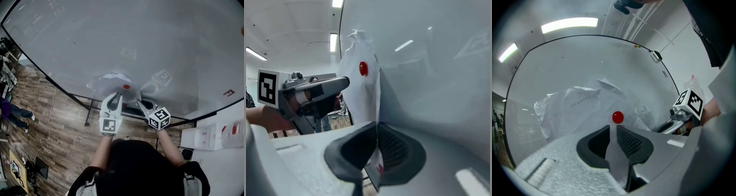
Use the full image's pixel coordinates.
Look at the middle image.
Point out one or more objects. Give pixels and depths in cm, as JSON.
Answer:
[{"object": "magnet", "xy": [362, 68], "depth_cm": 16.1}]

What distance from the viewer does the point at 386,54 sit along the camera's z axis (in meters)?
0.090

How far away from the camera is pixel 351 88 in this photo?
0.839ft

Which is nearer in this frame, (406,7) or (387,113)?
(406,7)

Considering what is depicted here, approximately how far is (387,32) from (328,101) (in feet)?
0.646

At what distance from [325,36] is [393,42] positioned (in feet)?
13.801

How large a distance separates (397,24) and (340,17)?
70.4 centimetres

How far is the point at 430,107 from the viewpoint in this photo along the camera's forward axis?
5.6 cm

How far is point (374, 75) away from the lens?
138 mm

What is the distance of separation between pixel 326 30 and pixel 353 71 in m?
3.823

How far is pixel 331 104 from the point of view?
0.211 m

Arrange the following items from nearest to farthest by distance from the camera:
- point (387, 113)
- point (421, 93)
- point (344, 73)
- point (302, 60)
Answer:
point (421, 93)
point (387, 113)
point (344, 73)
point (302, 60)

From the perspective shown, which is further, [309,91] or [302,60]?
[302,60]

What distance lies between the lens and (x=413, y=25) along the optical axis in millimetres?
45

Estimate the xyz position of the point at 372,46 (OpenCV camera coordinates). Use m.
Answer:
(0.006, -0.081, 0.116)

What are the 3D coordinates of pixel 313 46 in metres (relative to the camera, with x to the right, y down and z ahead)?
(-2.829, -2.394, 3.326)

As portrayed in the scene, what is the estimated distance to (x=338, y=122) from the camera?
10.659 feet

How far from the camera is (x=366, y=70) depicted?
15.7 cm
